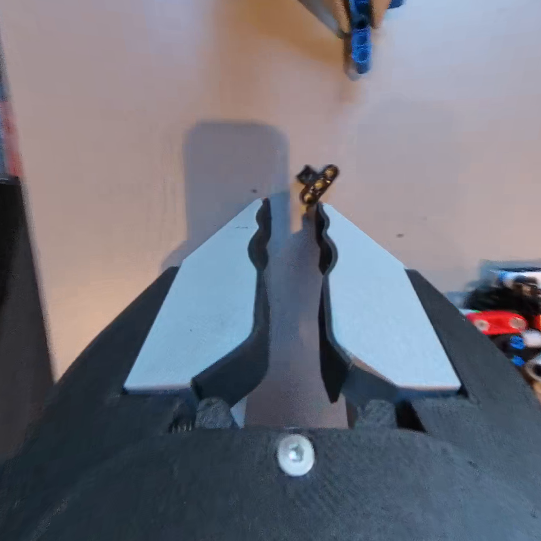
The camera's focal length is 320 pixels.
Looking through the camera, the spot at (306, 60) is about 14.4 cm away.
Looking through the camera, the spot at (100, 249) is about 15.3 cm away.
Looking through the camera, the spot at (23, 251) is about 24.6 cm away.
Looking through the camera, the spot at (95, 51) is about 14.2 cm away.
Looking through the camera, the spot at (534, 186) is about 15.3 cm away.
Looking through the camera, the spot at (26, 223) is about 24.3 cm away.
